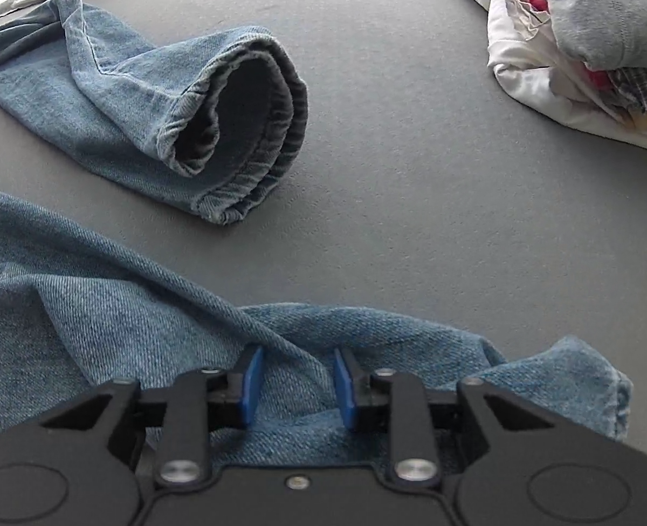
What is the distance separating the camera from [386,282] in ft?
0.670

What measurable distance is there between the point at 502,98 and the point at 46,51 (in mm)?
424

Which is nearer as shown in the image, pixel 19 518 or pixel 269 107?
pixel 19 518

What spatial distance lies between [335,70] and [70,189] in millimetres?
222

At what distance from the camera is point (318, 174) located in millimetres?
236

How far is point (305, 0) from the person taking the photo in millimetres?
382

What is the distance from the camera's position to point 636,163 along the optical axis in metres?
0.332

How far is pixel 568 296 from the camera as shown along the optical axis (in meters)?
0.220

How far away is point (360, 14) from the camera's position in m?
0.380

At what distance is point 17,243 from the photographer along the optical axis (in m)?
0.144

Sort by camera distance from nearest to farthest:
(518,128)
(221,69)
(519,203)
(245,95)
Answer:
(221,69) → (245,95) → (519,203) → (518,128)

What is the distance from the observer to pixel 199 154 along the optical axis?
0.178m

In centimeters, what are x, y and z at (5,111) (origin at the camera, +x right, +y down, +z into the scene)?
(-25.2, -12.0, 22.8)

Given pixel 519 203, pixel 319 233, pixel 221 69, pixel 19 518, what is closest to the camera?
pixel 19 518

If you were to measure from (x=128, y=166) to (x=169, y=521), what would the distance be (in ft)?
0.671

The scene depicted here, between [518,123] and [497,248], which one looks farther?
[518,123]

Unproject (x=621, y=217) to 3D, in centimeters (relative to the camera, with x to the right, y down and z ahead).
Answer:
(25.9, -3.7, 27.6)

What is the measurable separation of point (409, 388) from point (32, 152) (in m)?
0.269

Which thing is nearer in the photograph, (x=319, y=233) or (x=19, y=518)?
(x=19, y=518)

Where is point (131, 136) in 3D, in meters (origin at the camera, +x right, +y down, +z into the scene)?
(-0.099, -0.066, 0.184)

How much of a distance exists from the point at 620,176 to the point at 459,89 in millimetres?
186

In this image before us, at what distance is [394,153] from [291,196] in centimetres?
8.2

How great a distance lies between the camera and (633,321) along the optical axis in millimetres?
220
